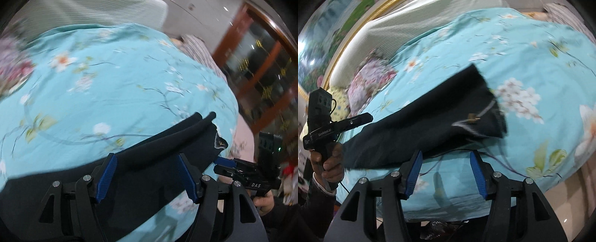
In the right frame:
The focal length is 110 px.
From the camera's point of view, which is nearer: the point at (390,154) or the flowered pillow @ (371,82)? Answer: the point at (390,154)
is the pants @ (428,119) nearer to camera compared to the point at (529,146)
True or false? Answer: false
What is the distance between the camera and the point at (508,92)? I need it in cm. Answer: about 14.3 cm
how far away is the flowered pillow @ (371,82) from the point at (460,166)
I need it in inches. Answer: about 25.4 in
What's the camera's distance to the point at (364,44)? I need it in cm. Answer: about 42.3 cm
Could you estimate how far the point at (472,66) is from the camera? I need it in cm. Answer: about 13.0 cm
